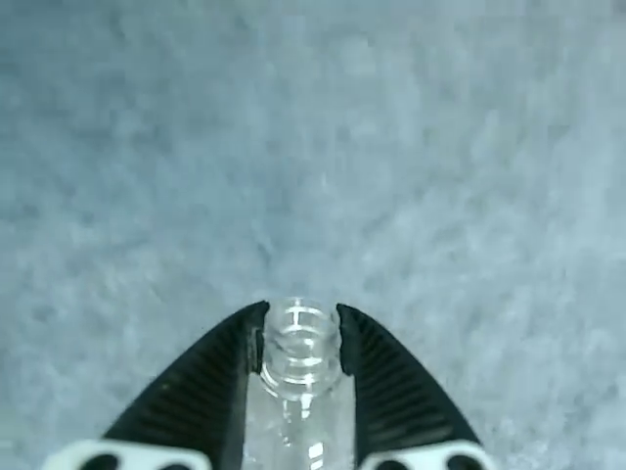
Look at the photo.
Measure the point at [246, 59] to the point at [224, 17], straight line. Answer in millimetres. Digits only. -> 11
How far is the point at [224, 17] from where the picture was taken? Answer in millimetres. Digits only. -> 116
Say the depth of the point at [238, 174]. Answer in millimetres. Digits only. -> 131
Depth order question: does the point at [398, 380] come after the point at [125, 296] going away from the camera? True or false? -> False.
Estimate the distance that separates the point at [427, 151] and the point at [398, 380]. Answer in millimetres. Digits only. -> 65
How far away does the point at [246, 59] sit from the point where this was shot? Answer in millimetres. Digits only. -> 120
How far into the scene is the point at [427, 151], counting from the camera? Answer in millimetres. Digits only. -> 128
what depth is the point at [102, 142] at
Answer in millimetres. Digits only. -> 128
